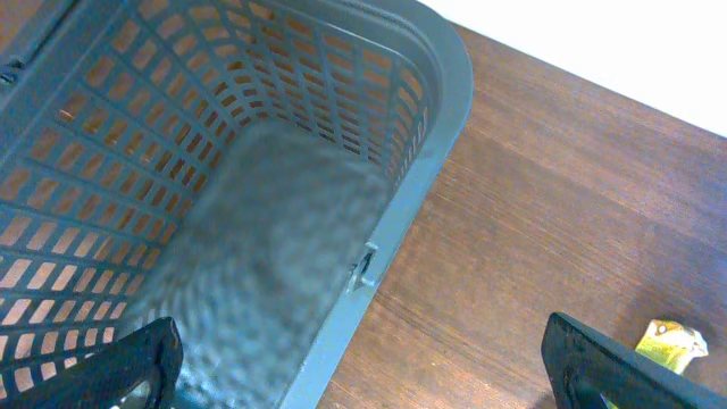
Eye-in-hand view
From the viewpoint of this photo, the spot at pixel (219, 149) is 0.479 m away.
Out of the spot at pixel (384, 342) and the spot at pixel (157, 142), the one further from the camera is the spot at pixel (384, 342).
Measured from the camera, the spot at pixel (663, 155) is 0.488 m away.
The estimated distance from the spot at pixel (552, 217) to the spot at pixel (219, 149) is 0.443 m.
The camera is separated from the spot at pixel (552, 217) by 0.480 m.
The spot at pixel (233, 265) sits 0.467 m from the camera.
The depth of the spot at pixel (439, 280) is 0.472 m.
